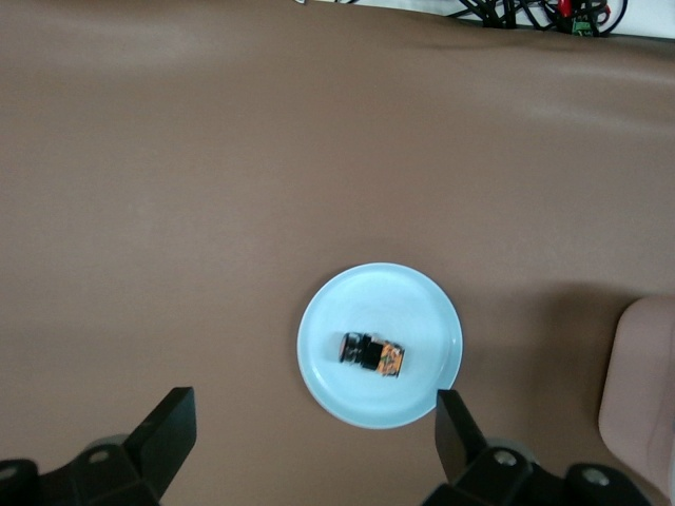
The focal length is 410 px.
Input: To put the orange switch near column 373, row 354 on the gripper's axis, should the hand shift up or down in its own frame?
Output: Down
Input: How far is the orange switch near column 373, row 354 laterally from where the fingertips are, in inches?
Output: Right: 1.8 inches
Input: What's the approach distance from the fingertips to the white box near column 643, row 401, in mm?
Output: Approximately 230 millimetres
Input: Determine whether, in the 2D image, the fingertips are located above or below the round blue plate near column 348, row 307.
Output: Below
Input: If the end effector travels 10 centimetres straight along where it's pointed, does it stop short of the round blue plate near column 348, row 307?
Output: Yep
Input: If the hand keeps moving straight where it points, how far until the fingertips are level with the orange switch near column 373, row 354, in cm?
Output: Approximately 27.8 centimetres
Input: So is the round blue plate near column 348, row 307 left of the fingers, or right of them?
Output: Right
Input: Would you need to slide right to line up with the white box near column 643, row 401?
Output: Yep
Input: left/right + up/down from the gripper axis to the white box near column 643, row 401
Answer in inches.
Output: Right: 12.2 inches and down: 4.0 inches
